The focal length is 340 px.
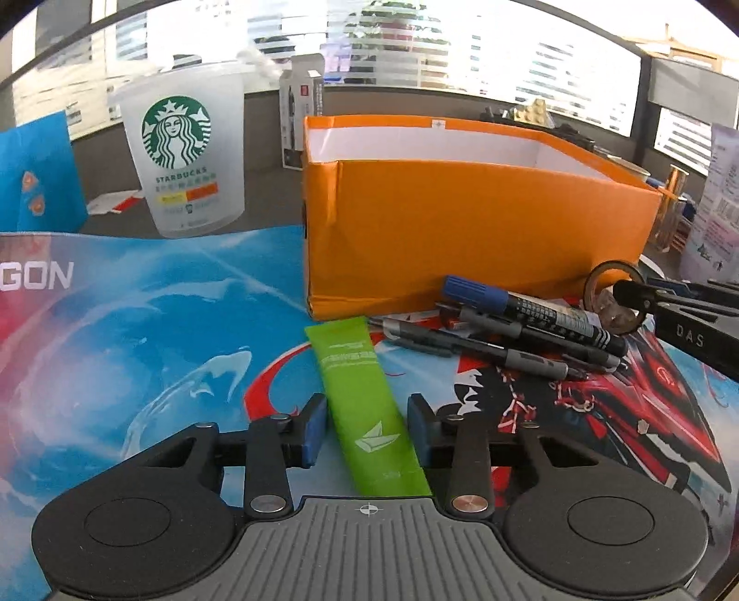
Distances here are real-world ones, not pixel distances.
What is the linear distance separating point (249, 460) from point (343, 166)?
0.463 feet

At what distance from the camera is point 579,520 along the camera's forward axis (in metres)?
0.048

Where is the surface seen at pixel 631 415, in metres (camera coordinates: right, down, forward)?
(0.160, 0.059, 0.161)

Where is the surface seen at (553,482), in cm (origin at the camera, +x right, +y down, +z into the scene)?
(3.9, 3.5, 6.1)

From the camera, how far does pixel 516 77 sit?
44.9cm

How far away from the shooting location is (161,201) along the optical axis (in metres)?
0.289

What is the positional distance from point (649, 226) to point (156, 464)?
0.346 meters

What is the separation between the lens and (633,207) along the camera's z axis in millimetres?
199

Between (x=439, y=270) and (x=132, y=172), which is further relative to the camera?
(x=132, y=172)

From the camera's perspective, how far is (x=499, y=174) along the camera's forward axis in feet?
0.561

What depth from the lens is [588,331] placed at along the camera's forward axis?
19.0 cm

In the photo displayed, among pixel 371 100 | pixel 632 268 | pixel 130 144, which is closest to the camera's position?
pixel 632 268

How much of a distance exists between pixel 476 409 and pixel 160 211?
34.4 cm

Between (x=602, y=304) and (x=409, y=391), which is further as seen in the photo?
(x=602, y=304)

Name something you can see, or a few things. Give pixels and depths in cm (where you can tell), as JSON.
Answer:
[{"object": "printed desk mat", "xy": [139, 323], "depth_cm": 21.4}, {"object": "open orange box", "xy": [462, 222], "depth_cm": 18.7}, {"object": "blue paper bag", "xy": [37, 175]}, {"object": "flat green packet", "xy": [365, 397], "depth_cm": 15.7}]

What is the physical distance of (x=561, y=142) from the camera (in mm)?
316

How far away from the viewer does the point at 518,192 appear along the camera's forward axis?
17.9 cm

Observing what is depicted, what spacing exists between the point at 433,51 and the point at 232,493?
1.982 feet
